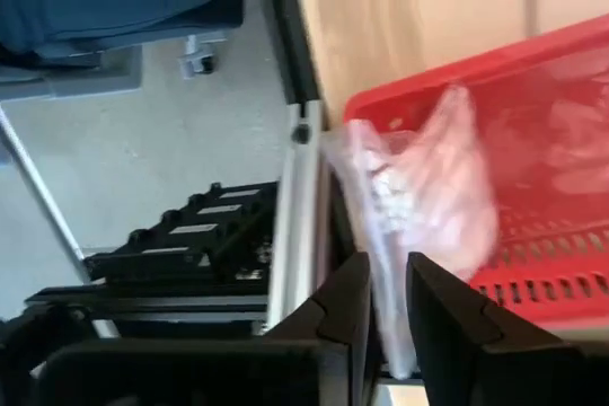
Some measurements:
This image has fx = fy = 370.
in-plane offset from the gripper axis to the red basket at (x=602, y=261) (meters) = right by 0.103; down by 0.026
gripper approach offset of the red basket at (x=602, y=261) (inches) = 2.0
